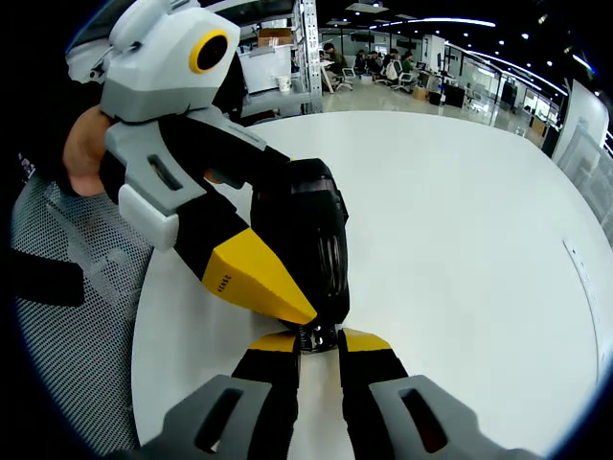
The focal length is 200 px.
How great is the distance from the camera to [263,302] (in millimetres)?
77

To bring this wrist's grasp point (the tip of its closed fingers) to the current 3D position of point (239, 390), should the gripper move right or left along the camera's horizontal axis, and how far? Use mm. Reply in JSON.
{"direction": "left", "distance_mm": 29}

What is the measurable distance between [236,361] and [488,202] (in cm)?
31.7

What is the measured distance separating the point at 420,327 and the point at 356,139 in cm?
28.2

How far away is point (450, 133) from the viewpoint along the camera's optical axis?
0.326 metres

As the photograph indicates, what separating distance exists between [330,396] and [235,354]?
7.1 cm

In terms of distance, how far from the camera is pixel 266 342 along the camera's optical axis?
0.087m

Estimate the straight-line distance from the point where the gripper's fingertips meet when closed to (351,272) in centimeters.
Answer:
5.0

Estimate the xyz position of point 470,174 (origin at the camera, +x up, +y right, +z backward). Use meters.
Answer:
(0.091, 0.233, -0.227)

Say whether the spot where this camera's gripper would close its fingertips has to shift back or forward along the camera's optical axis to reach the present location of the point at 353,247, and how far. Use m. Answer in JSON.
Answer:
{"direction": "forward", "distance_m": 0.042}

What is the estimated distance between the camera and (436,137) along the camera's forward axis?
0.305 m

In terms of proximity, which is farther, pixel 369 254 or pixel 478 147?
pixel 478 147

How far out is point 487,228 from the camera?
16.5cm

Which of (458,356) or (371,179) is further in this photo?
(371,179)

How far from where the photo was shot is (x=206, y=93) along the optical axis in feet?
0.325

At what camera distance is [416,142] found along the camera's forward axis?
289 millimetres

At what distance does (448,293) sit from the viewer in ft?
0.428

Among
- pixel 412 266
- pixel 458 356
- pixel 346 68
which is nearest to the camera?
pixel 458 356

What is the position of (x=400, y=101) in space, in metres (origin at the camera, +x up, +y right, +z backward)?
(2.582, 1.657, -3.014)

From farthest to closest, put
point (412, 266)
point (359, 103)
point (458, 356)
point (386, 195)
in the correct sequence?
point (359, 103), point (386, 195), point (412, 266), point (458, 356)

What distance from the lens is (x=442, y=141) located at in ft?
0.971

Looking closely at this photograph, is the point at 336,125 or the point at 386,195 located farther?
the point at 336,125

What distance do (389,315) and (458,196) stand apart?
0.570ft

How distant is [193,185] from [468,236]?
0.741ft

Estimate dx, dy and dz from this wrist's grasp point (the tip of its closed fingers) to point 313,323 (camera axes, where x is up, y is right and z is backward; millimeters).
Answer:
(12, -4, 17)

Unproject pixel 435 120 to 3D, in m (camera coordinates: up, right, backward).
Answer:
(0.284, 0.297, -0.375)

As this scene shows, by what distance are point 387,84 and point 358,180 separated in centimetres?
535.8
